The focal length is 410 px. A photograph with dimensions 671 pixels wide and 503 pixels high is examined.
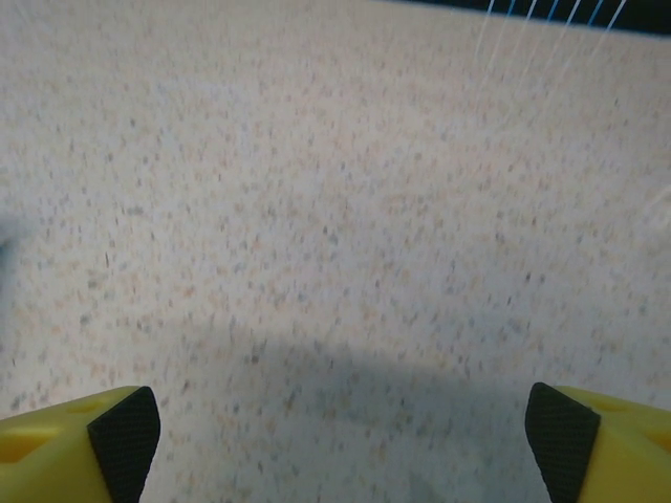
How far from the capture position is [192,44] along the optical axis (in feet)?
0.997

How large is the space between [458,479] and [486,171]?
0.165 m

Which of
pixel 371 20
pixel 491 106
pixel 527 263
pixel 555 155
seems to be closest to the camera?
pixel 527 263

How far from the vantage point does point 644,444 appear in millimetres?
63

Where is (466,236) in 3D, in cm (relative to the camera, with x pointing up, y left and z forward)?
(1.0, -6.6, 20.9)

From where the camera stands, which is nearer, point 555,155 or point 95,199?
point 95,199

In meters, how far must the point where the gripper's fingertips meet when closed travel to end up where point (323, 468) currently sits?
0.064

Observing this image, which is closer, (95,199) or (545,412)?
(545,412)

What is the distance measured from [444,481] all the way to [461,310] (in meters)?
0.070

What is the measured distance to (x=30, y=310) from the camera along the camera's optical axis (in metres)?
0.172

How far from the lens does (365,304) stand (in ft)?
0.598

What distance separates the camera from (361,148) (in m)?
0.244

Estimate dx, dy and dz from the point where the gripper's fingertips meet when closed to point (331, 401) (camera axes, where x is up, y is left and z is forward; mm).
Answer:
(-21, 3, 63)

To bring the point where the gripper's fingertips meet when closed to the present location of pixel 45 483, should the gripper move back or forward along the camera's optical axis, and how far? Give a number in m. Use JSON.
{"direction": "back", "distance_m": 0.033}

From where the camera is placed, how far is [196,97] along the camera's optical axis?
0.869 feet

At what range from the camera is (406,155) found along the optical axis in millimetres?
242

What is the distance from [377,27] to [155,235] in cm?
25.5

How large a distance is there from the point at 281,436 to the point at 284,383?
0.78 inches

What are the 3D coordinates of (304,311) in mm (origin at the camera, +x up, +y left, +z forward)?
(-24, 14, 179)

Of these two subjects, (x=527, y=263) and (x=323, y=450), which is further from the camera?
(x=527, y=263)

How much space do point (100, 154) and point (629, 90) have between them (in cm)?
36.2

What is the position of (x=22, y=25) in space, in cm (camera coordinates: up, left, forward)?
(17.3, 23.7, 30.7)

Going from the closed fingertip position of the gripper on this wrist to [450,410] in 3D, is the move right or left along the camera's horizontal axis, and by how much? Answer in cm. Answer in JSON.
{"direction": "right", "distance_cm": 4.2}

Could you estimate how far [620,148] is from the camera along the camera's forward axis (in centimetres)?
25.8

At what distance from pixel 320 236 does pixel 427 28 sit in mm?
239

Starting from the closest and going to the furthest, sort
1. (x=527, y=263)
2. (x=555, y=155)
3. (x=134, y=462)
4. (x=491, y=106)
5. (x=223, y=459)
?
(x=134, y=462), (x=223, y=459), (x=527, y=263), (x=555, y=155), (x=491, y=106)

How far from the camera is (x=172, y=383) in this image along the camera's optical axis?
0.157 m
